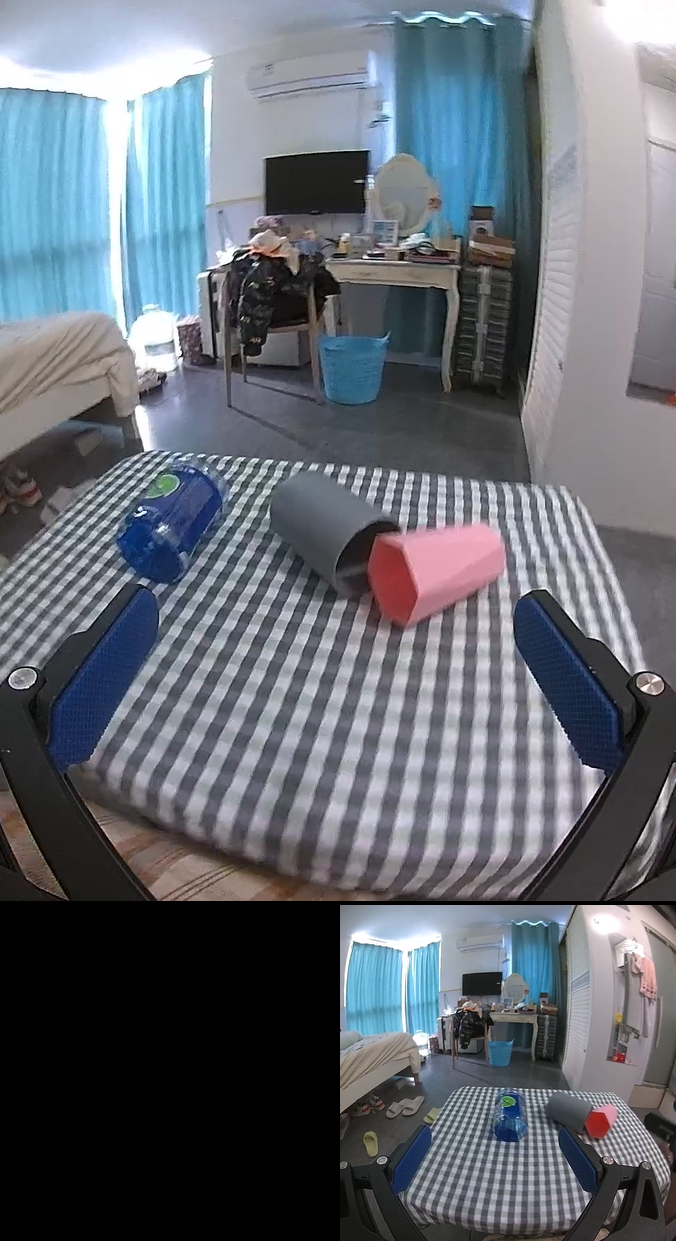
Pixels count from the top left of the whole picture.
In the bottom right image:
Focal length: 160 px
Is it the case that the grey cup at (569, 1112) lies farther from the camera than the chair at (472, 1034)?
No
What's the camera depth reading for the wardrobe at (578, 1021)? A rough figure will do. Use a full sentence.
The distance between the lens and the wardrobe at (578, 1021) is 1.4 metres.
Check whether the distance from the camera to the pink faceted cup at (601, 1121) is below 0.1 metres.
No
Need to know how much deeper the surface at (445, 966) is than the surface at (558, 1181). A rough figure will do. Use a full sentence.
The front-to-back separation from the surface at (558, 1181) back to the surface at (445, 966) is 2.2 metres.
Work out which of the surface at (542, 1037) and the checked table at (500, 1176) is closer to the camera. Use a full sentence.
The surface at (542, 1037) and the checked table at (500, 1176) differ in depth, and the closer of them is the checked table at (500, 1176).
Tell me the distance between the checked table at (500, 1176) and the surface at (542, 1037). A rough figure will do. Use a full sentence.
The distance of the checked table at (500, 1176) from the surface at (542, 1037) is about 2.2 metres.
